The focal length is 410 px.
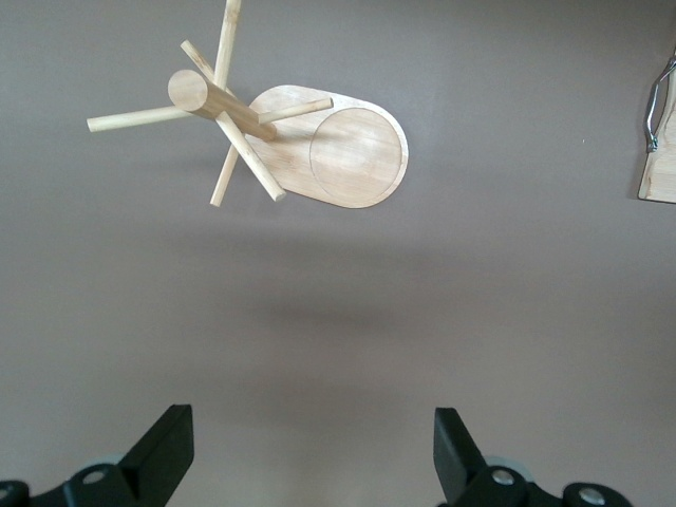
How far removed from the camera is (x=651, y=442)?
2.060 feet

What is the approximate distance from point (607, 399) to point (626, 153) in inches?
14.18

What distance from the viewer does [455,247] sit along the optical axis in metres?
0.555

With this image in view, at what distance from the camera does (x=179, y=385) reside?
60.2 cm

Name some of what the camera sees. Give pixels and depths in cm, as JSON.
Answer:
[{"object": "metal handle", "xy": [652, 107], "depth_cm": 50.8}, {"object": "rack", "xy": [349, 153], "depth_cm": 52.0}]

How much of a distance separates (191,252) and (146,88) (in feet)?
0.704

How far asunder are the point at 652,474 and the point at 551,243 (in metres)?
0.424

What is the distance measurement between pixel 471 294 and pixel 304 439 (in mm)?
333

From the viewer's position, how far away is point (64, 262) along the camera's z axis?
21.95 inches

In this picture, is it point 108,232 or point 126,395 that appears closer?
point 108,232

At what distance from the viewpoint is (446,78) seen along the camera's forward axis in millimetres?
506

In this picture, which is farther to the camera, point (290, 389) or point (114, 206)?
point (290, 389)

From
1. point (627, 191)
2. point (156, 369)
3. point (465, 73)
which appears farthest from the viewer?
point (156, 369)

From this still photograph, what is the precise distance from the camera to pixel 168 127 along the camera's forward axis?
20.39 inches

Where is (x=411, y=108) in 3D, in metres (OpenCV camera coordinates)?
(0.088, -0.188, 0.514)

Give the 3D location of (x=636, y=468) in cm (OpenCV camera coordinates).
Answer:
(46.4, 33.1, 63.9)

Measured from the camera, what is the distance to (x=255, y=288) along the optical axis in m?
0.568

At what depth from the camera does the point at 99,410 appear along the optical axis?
61.1cm
